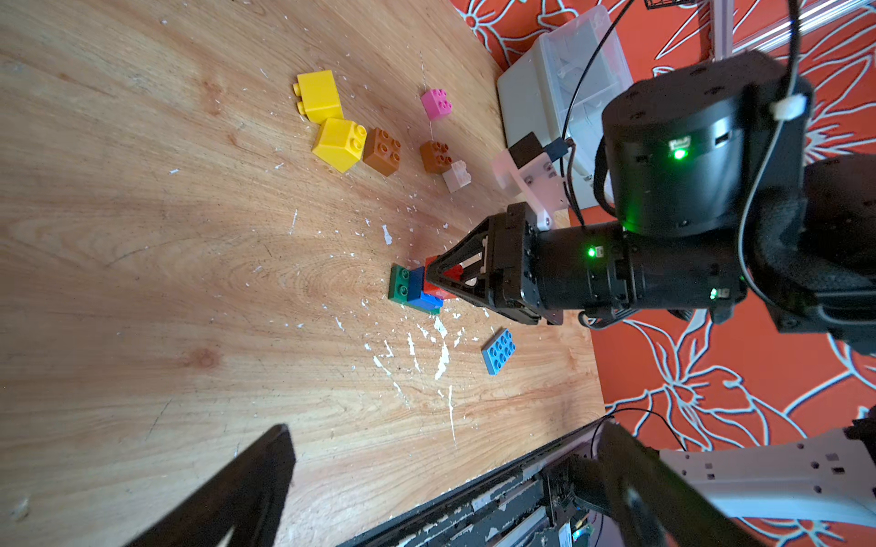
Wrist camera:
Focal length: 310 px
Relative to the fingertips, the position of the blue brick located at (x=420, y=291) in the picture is higher.
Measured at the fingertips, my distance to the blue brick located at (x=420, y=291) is 21.3 centimetres.
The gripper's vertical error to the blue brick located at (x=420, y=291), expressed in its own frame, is 7.2 centimetres down.
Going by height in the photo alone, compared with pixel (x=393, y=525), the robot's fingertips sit higher.
